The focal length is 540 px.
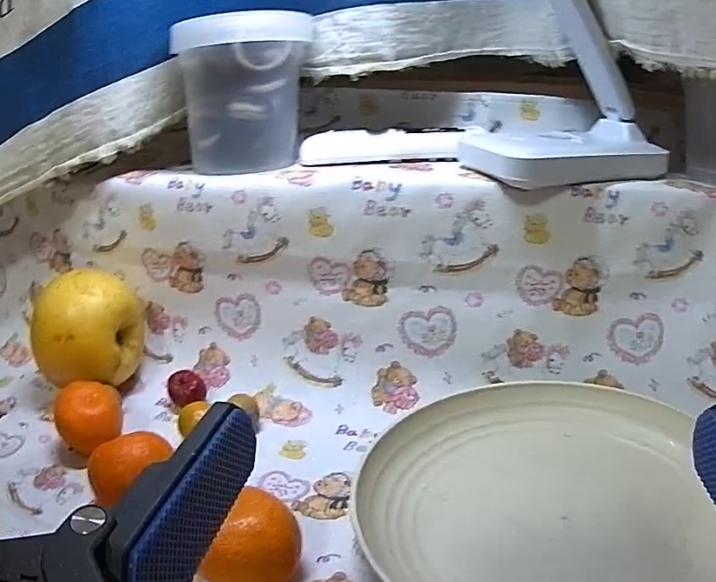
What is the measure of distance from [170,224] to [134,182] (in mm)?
45

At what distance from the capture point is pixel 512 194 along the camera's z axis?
30.0cm

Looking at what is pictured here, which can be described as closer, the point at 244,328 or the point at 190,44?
the point at 190,44

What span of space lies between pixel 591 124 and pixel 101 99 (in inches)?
14.69

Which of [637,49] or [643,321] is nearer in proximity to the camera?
[637,49]

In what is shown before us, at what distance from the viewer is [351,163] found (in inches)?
14.25

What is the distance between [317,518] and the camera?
24.8 cm

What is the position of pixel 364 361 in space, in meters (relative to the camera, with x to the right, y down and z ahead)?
(0.004, 0.046, 0.347)

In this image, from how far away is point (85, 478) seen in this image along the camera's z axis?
27.1cm

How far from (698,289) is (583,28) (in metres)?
0.183

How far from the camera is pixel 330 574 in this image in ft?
0.695

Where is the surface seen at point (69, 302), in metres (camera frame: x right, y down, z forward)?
(-0.193, 0.011, 0.317)

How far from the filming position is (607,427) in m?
0.276

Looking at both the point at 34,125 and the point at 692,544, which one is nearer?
the point at 692,544

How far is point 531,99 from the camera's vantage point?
0.383 metres

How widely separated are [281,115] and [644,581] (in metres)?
0.345

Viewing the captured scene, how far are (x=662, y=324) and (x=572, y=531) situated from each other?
0.152 metres

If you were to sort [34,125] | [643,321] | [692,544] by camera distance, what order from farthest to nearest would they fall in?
[34,125] > [643,321] > [692,544]

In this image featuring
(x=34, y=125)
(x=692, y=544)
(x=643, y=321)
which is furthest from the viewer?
(x=34, y=125)

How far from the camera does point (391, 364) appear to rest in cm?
34.3

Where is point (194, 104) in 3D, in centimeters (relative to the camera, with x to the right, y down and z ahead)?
(-11.8, -12.4, 34.3)

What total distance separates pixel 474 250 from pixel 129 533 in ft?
0.892

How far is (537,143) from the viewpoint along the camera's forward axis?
0.300 m
